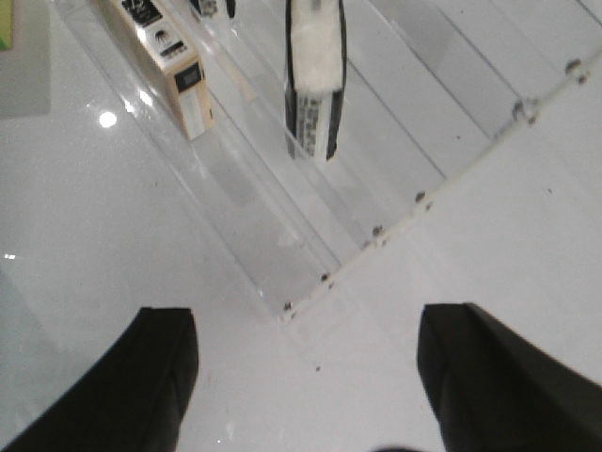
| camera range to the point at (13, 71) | 14 in |
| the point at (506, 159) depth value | 14 in |
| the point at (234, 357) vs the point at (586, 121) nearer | the point at (234, 357) |
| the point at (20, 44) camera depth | 14 in |
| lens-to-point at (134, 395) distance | 3 in |
